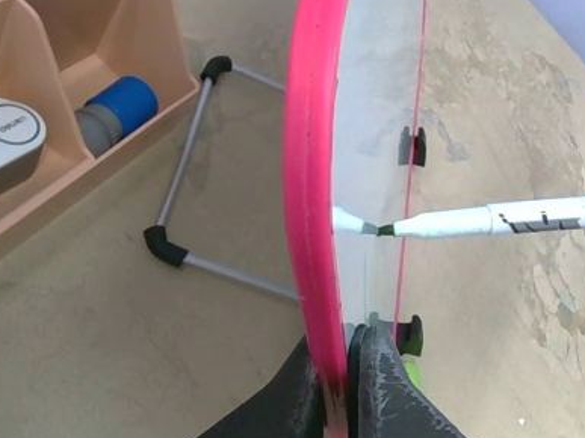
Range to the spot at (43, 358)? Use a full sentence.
From the lens, the spot at (43, 358) is about 30.4 centimeters away.
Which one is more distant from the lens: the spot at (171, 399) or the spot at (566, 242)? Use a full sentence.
Given the spot at (171, 399) and the spot at (566, 242), the farther one from the lens is the spot at (566, 242).
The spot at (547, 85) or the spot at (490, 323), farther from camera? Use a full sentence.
Comparing how far the spot at (547, 85) and the spot at (490, 323) are from the camera, the farther is the spot at (547, 85).
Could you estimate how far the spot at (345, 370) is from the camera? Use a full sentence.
In camera coordinates, the spot at (345, 370) has a depth of 11.4 centimeters.
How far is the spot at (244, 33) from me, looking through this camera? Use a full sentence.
Looking through the camera, the spot at (244, 33) is about 47.6 centimeters away.
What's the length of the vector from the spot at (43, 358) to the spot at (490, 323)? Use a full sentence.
The 3D distance between the spot at (43, 358) and the spot at (490, 323) comes to 30.5 centimeters.
